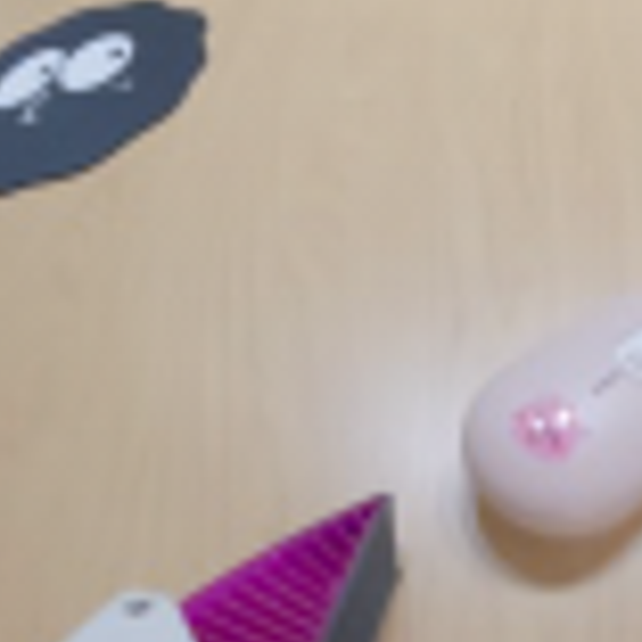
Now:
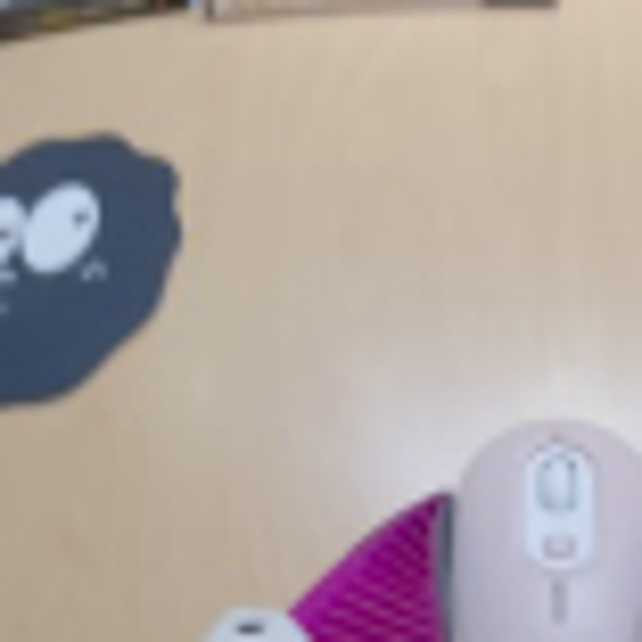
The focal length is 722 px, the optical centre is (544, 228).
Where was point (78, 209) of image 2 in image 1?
[114, 48]
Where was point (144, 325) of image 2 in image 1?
[164, 118]
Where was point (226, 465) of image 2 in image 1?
[224, 209]
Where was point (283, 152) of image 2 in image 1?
[302, 4]
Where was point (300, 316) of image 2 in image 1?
[305, 106]
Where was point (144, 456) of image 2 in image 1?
[149, 209]
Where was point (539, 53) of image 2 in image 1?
out of view
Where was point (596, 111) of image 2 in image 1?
out of view
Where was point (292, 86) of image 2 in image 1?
out of view
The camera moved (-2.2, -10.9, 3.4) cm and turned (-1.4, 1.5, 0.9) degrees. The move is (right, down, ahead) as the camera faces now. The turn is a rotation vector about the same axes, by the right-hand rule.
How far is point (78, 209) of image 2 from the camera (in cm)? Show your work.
Match in image 1: (114, 48)
Lens distortion: too large to triangulate
Estimated depth ≈ 34.9 cm
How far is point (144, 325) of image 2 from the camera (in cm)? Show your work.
Match in image 1: (164, 118)
Lens distortion: too large to triangulate
Estimated depth ≈ 30.3 cm
